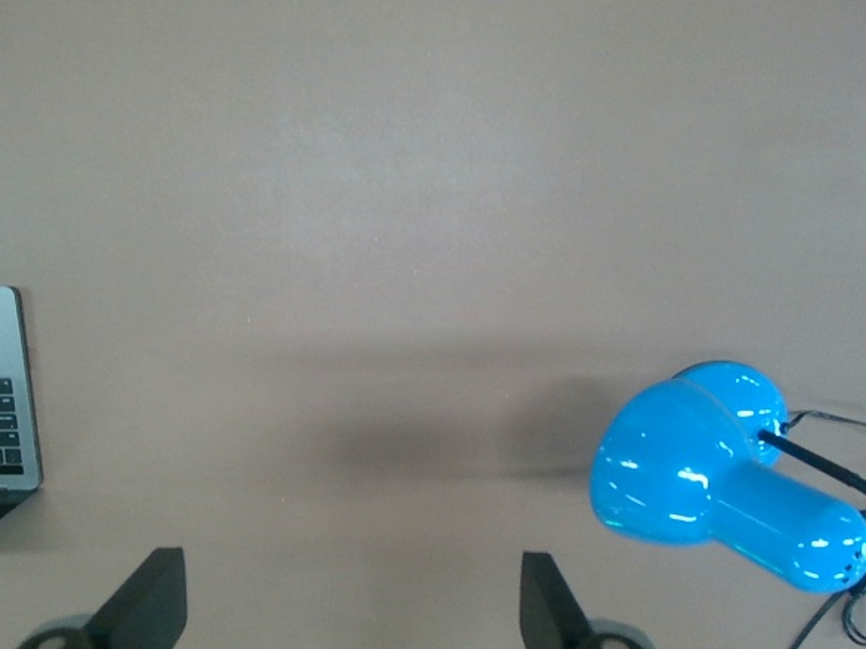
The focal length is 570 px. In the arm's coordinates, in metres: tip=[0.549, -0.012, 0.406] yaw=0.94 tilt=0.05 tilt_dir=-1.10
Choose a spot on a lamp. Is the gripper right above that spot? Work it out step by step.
Lamp: at (683, 473)
Spot straight below the gripper: (392, 349)
Error right in the picture ≈ 0.181 m
Error up in the picture ≈ -0.043 m
Picture right, in the arm's axes = (cos(yaw), sin(yaw)) = (cos(0.94), sin(0.94)) = (0.590, 0.808)
Picture up, in the arm's axes = (-sin(yaw), cos(yaw)) = (-0.808, 0.590)
Move = error right · picture right + error up · picture up = 0.181 · (0.590, 0.808) + (-0.043) · (-0.808, 0.590) = (0.142, 0.121) m
New position = tip + move = (0.549, -0.012) + (0.142, 0.121) = (0.691, 0.109) m
Distance to move = √(0.142² + 0.121²) = 0.187 m
Lined up (within 0.02 m)? 0.187 ≥ 0.02, so no
